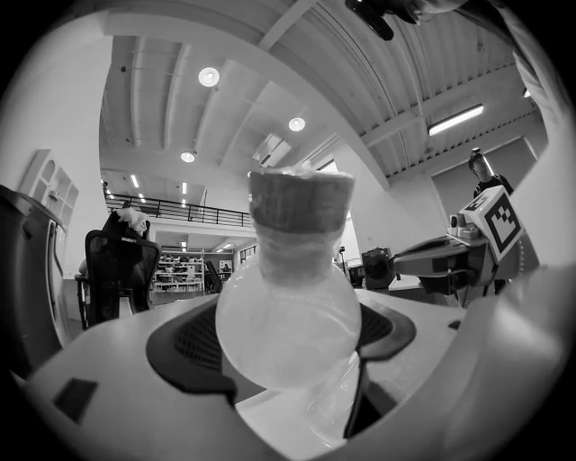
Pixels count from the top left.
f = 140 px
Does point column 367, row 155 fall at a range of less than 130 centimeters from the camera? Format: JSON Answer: {"estimate": false}
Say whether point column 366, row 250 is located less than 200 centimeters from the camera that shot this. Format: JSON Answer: {"estimate": false}
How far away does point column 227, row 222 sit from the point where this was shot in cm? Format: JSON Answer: {"estimate_cm": 626}
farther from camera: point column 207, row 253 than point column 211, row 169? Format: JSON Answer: {"estimate": true}
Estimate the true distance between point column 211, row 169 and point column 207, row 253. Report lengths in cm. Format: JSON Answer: {"estimate_cm": 496}
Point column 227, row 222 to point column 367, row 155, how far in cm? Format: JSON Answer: {"estimate_cm": 614}
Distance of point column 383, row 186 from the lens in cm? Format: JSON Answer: {"estimate_cm": 309}
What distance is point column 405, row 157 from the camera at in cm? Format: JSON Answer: {"estimate_cm": 226}
